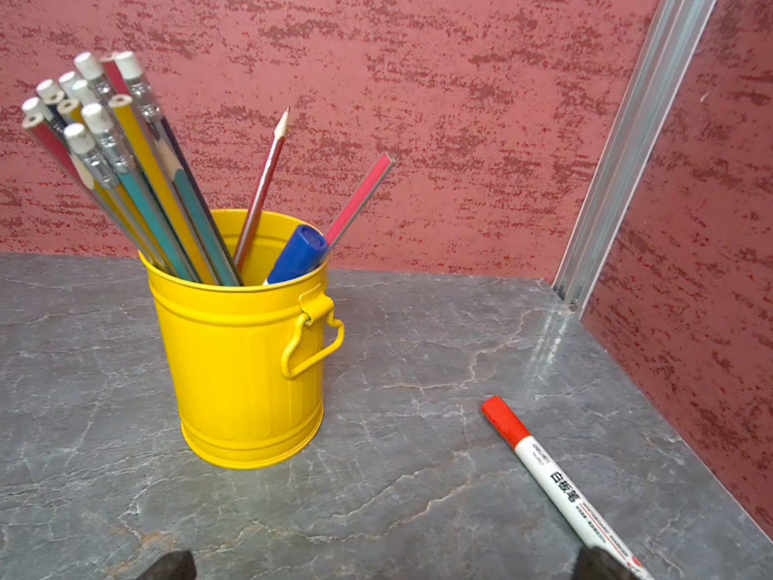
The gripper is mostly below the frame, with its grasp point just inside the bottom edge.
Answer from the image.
How far ahead, along the approach direction, is the red-capped marker at (558,484) from the gripper fingers? Reply in plain English. About 0.120 metres along the axis.
The red-capped marker at (558,484): left or right of the hand? Reply in plain English. My answer: right.
